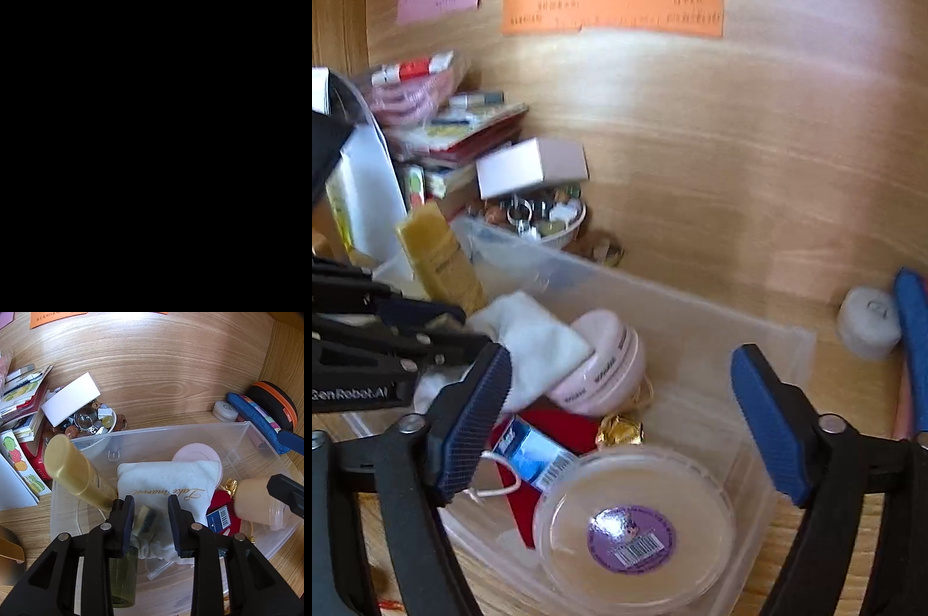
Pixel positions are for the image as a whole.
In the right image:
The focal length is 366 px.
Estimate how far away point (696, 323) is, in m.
0.199
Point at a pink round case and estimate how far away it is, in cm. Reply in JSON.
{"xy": [607, 361], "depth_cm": 17.7}
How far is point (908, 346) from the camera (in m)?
0.199
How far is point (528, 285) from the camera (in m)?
0.262
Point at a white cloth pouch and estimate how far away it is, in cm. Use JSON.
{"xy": [535, 337], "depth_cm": 18.1}
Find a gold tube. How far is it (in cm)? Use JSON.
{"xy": [443, 257], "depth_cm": 21.3}
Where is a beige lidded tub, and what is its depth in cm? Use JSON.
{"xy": [631, 521], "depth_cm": 9.8}
